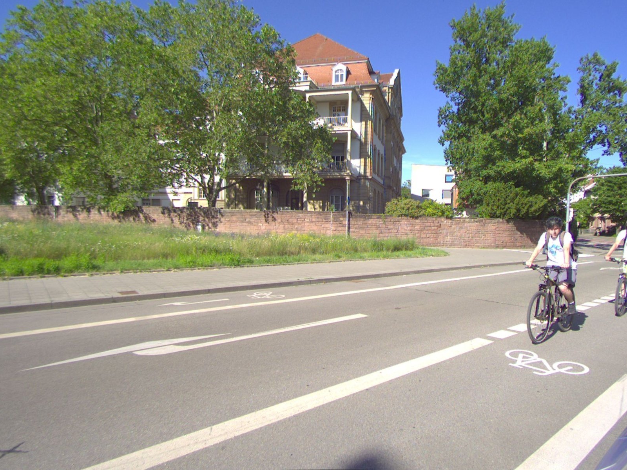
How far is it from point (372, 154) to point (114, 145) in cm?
2415

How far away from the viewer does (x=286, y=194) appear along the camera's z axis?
143 ft

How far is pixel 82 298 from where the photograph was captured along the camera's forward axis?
7770 millimetres

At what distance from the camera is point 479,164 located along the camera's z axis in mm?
31668

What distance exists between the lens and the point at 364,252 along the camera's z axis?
59.8 feet

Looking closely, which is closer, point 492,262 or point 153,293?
point 153,293

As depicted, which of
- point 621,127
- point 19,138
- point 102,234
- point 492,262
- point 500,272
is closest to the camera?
point 500,272

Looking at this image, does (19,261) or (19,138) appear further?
(19,138)

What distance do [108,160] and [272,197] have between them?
17334mm

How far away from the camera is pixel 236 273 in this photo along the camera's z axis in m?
11.6

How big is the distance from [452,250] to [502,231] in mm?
8474

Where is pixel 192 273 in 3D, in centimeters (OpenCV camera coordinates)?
(-342, 104, 1129)

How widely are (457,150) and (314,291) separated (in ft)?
107

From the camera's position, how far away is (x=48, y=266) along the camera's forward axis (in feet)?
32.7

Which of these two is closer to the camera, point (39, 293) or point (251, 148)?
point (39, 293)

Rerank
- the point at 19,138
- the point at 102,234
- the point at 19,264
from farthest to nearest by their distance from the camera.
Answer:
the point at 19,138, the point at 102,234, the point at 19,264

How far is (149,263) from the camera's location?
11.7 metres

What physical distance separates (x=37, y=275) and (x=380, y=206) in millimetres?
41093

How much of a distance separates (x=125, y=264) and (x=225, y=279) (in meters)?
3.12

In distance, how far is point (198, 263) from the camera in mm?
12279

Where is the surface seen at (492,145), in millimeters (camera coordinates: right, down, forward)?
(14671, -7002, 31112)

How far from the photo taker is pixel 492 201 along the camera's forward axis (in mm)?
30523

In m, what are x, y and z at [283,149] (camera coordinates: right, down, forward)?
(-2.15, -6.04, 28.75)
